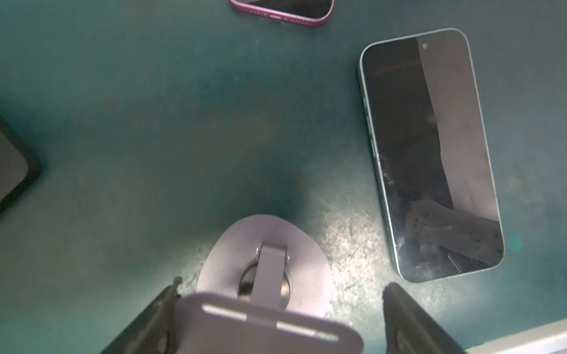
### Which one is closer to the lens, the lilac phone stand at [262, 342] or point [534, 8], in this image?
lilac phone stand at [262, 342]

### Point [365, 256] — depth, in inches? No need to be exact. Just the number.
7

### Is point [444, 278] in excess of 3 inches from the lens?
Yes

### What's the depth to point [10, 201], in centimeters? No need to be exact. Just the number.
17

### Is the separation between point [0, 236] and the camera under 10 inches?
Yes

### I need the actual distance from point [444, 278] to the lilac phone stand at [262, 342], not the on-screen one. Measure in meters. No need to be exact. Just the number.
0.14

